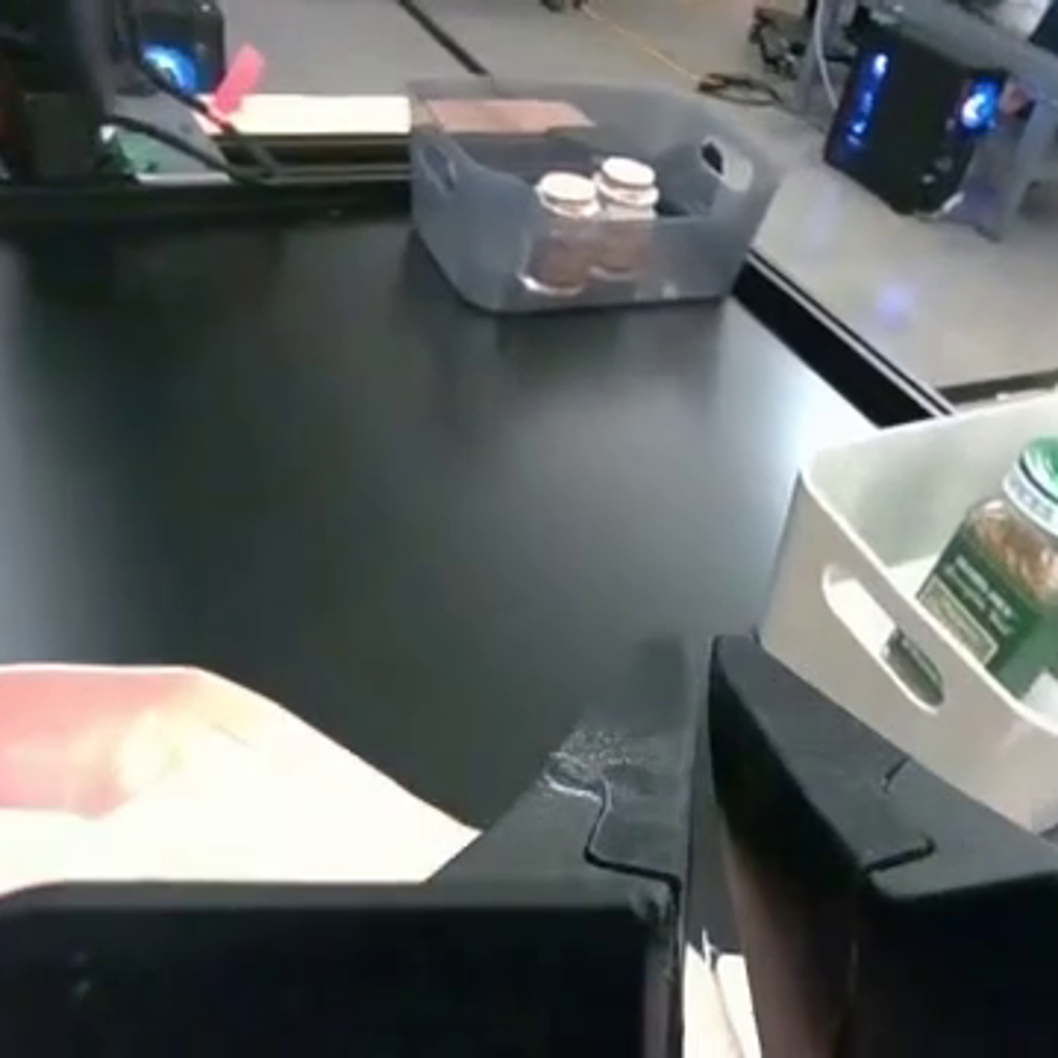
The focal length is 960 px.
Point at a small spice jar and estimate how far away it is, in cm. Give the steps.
Location: (556, 274)
Opposite edges: (552, 296), (572, 174)
Size in the image = sqrt((572 - 552)^2 + (296 - 174)^2) = 124 px
Physical size: about 6.6 cm
Depth = focal length * physical size / size in the image = 960 * 6.6 / 124 = 51.1 cm
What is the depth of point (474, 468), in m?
0.423
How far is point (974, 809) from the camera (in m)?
0.068
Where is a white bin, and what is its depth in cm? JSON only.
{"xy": [1038, 753], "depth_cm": 27.1}
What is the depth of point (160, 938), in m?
0.034
